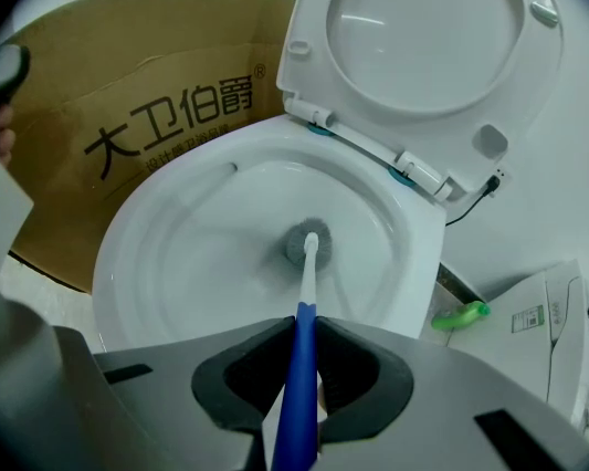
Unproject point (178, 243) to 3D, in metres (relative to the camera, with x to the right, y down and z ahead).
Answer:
(-0.167, 0.011, 0.216)

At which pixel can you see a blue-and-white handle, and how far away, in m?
[304,334], 0.098 m

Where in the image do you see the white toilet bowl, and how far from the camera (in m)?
(175, 255), 0.208 m

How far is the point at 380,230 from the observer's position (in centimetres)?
24.5

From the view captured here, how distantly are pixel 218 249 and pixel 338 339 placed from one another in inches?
9.35

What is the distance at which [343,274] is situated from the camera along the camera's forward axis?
0.262m

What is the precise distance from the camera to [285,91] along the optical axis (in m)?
0.234

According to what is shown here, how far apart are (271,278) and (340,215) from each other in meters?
0.179

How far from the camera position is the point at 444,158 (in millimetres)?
155

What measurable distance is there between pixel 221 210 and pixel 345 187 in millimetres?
218

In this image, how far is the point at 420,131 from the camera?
158 mm

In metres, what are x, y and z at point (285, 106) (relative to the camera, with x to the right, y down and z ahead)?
(-0.020, -0.229, 0.254)

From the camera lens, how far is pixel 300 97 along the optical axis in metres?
0.234

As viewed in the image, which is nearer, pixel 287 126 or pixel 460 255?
pixel 287 126

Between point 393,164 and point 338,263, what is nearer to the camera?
point 393,164

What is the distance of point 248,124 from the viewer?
1.152 feet

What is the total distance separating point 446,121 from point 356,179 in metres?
0.153

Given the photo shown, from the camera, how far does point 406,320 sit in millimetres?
117

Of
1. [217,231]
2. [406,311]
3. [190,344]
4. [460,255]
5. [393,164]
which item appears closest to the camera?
[190,344]

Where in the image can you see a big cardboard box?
(142, 124)
